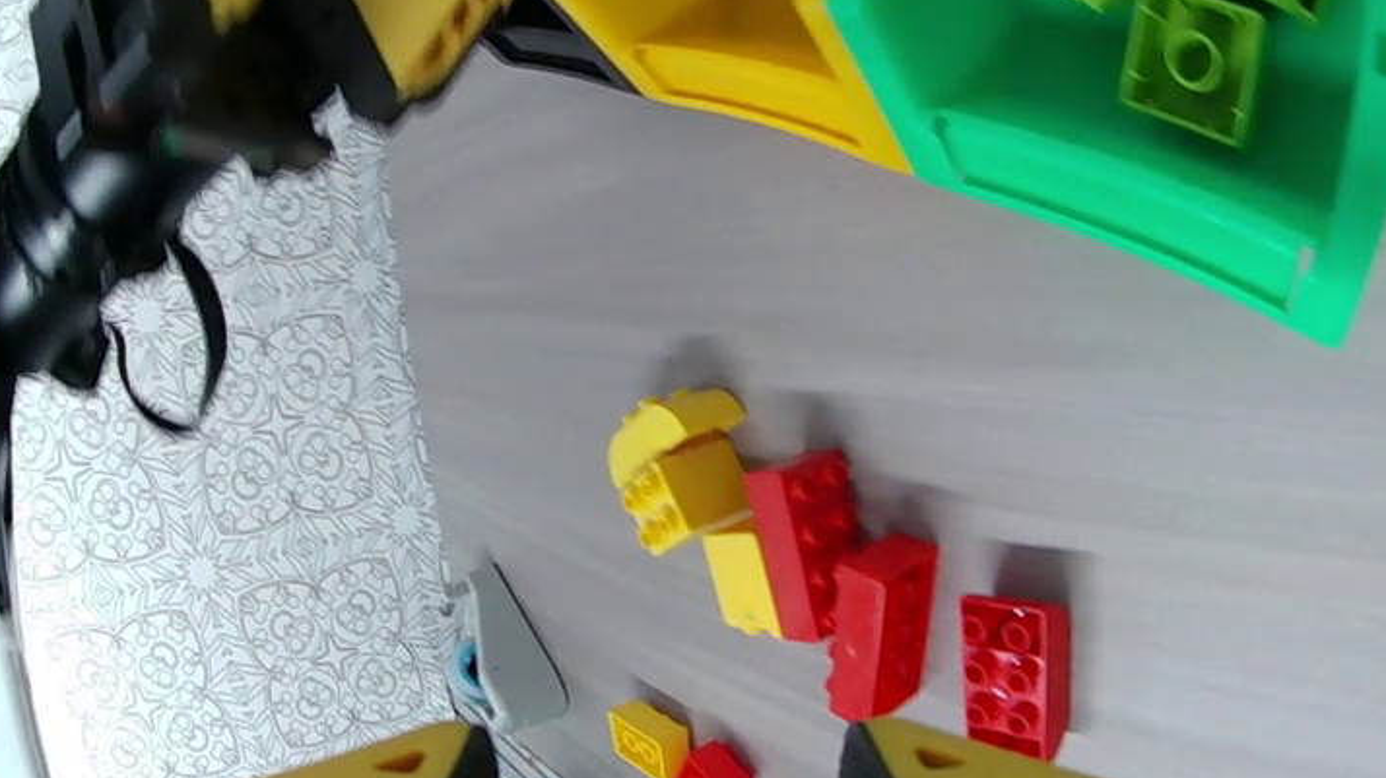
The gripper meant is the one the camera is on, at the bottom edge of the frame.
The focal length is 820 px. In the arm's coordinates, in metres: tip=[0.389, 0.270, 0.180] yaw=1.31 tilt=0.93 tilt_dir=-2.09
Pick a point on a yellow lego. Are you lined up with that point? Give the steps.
Yellow lego: pixel (651, 742)
Where the gripper would land if lowered vertically: (1178, 433)
Error right in the image ≈ -0.217 m
Error up in the image ≈ -0.235 m
Image right, in the arm's axes = (cos(yaw), sin(yaw)) = (cos(1.31), sin(1.31)) = (0.258, 0.966)
Image up, in the arm's axes = (-sin(yaw), cos(yaw)) = (-0.966, 0.258)
Move = error right · image right + error up · image up = -0.217 · (0.258, 0.966) + (-0.235) · (-0.966, 0.258) = (0.171, -0.270) m
Target = tip + move = (0.389, 0.270) + (0.171, -0.270) = (0.560, 0.000) m
Length of the move = √(0.171² + (-0.270)²) = 0.320 m
Lined up (within 0.02 m)? 0.320 ≥ 0.02, so no
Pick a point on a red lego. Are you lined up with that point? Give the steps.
Red lego: pixel (1014, 639)
Where the gripper would land if lowered vertically: (1178, 433)
Error right in the image ≈ -0.031 m
Error up in the image ≈ -0.069 m
Image right, in the arm's axes = (cos(yaw), sin(yaw)) = (cos(1.31), sin(1.31)) = (0.258, 0.966)
Image up, in the arm's axes = (-sin(yaw), cos(yaw)) = (-0.966, 0.258)
Move = error right · image right + error up · image up = -0.031 · (0.258, 0.966) + (-0.069) · (-0.966, 0.258) = (0.059, -0.048) m
Target = tip + move = (0.389, 0.270) + (0.059, -0.048) = (0.448, 0.222) m
Length of the move = √(0.059² + (-0.048)²) = 0.076 m
Lined up (within 0.02 m)? 0.076 ≥ 0.02, so no
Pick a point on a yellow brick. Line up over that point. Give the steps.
Yellow brick: pixel (690, 491)
Where the gripper would land if lowered vertically: (1178, 433)
Error right in the image ≈ -0.170 m
Error up in the image ≈ -0.064 m
Image right, in the arm's axes = (cos(yaw), sin(yaw)) = (cos(1.31), sin(1.31)) = (0.258, 0.966)
Image up, in the arm's axes = (-sin(yaw), cos(yaw)) = (-0.966, 0.258)
Move = error right · image right + error up · image up = -0.170 · (0.258, 0.966) + (-0.064) · (-0.966, 0.258) = (0.018, -0.181) m
Target = tip + move = (0.389, 0.270) + (0.018, -0.181) = (0.407, 0.089) m
Length of the move = √(0.018² + (-0.181)²) = 0.182 m
Lined up before the move (within 0.02 m)? 0.182 ≥ 0.02, so no
